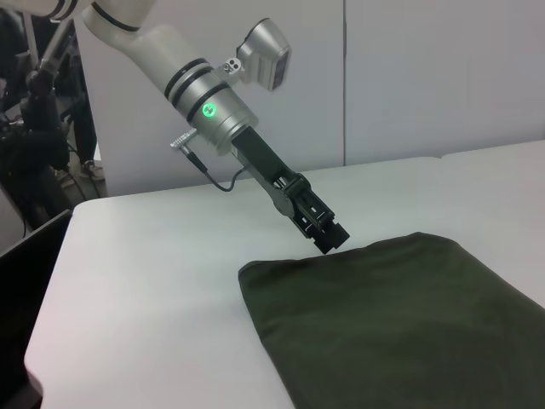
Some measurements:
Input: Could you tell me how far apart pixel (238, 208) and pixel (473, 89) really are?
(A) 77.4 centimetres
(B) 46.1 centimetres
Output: B
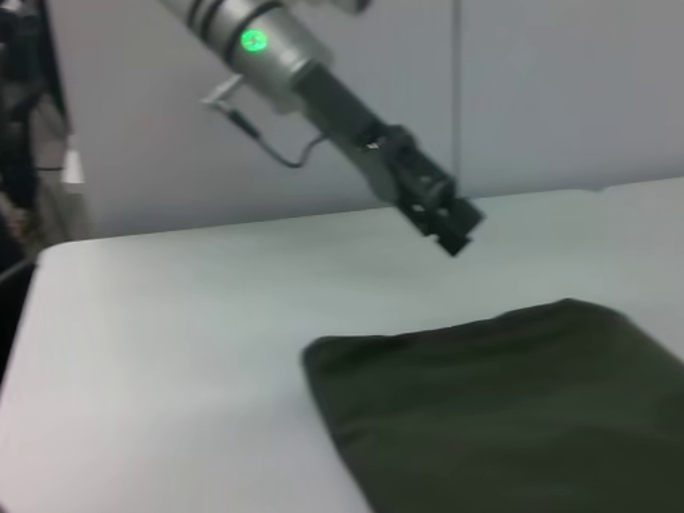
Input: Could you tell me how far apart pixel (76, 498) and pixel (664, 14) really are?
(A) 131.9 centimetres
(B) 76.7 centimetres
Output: B
